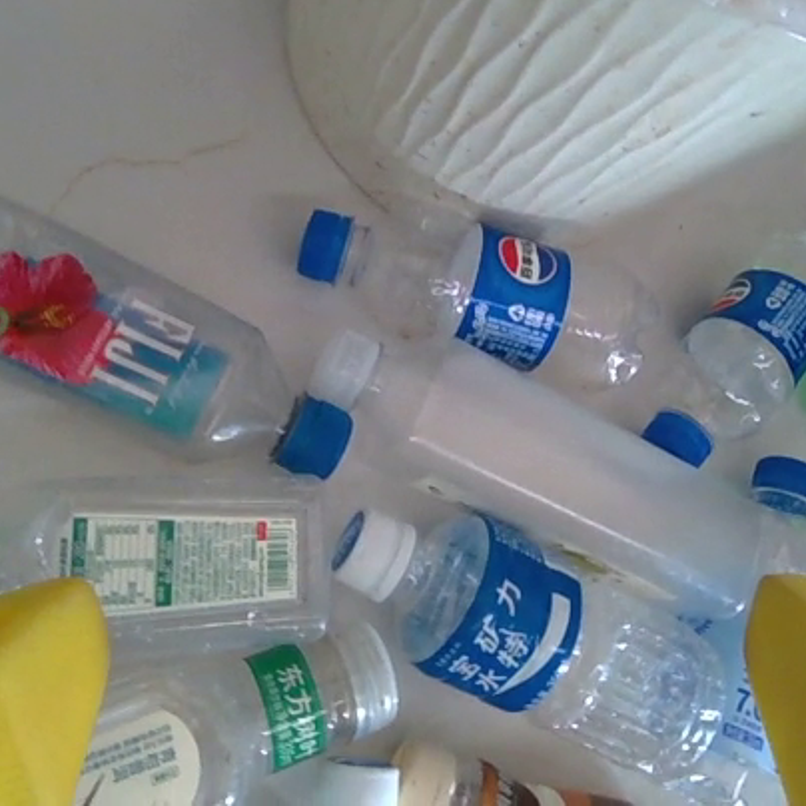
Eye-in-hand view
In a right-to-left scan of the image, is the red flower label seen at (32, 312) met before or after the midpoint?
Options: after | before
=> after
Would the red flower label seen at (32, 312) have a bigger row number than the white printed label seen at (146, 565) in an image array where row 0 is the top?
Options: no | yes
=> no
